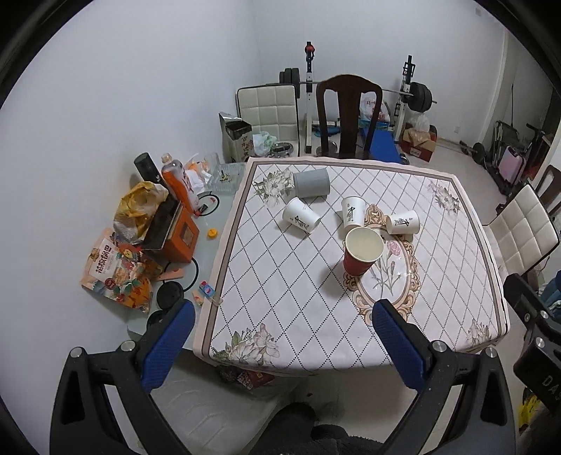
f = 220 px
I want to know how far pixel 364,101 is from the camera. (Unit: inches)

about 69.9in

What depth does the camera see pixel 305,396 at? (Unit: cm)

about 87.7cm

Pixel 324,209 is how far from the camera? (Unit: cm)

about 65.3cm

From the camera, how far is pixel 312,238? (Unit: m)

about 0.597m

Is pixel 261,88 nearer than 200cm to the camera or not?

yes

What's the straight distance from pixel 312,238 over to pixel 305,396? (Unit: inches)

about 33.8in

